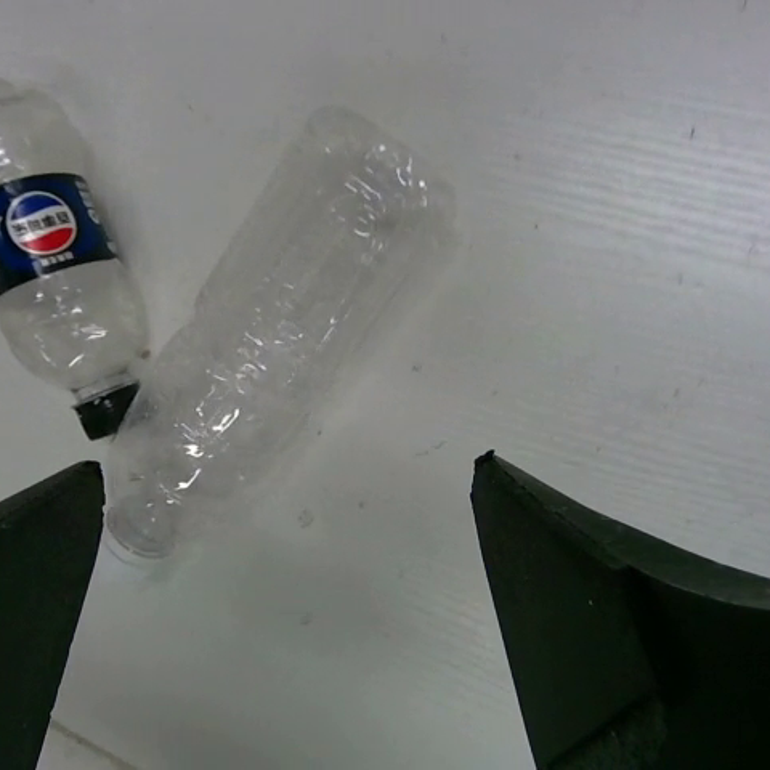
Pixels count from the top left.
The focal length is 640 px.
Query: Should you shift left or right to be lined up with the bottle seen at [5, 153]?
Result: left
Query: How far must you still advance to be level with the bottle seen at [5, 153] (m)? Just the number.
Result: 0.164
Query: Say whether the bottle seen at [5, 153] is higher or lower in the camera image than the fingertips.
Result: higher
